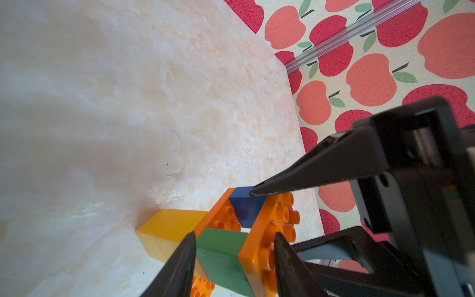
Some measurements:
How must the yellow brick @ x=167, y=226 translate in the camera frame (left/right, up/down, forward/back) to arrive where the dark blue brick @ x=244, y=209 is? Report lengths in centimeters. Round it.
7 to the right; 2 up; 2 back
As the image shows it, is the yellow brick @ x=167, y=226 left or right of the top orange slab @ x=264, y=226?
left
Does sliding the yellow brick @ x=167, y=226 across to the green brick @ x=221, y=243 bring it closer to the camera or take it farther from the camera?
closer
